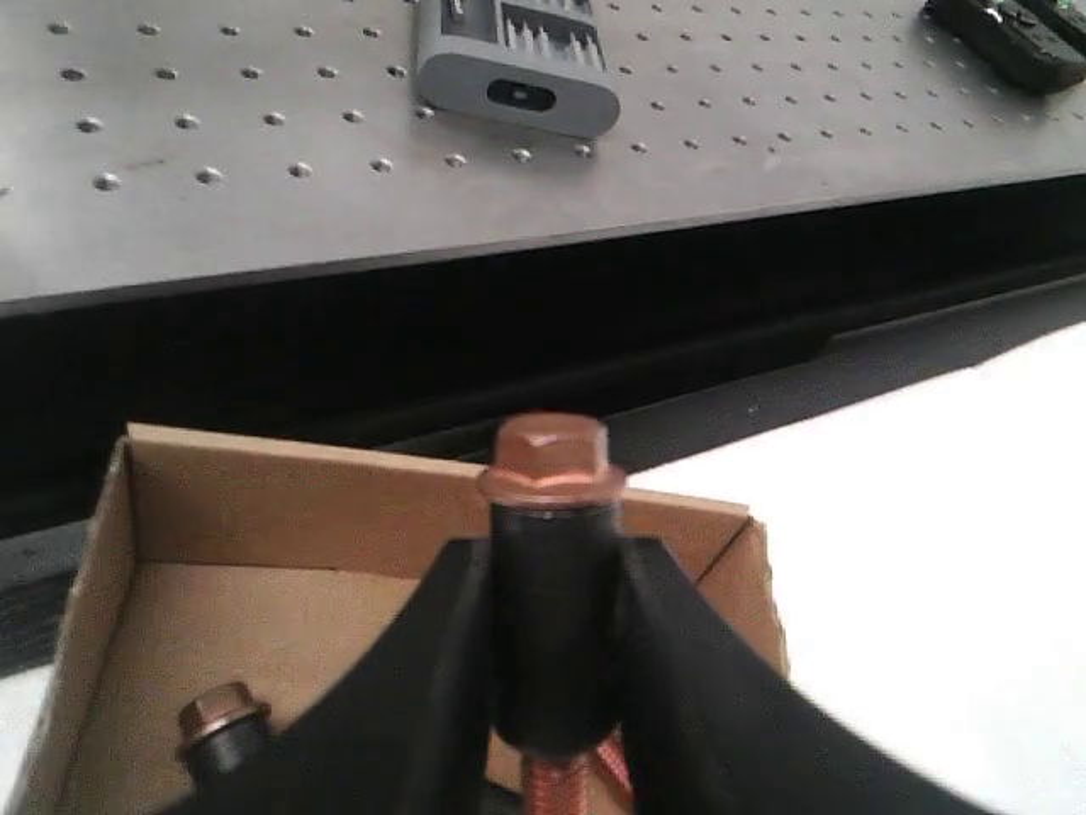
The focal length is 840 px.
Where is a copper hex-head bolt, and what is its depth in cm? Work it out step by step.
Position in the image: (552, 464)
Endpoints: (492, 460), (608, 460)
Span in the image = 608 − 492 = 116 px
True span ≈ 1.5 cm
Distance from the camera = focal length × true span / span in the image = 840 × 1.5 / 116 = 10.9 cm
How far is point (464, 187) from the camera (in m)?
0.260
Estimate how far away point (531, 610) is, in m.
0.105
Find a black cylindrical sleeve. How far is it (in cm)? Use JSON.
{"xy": [552, 654], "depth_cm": 10.5}
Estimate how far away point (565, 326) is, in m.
0.283
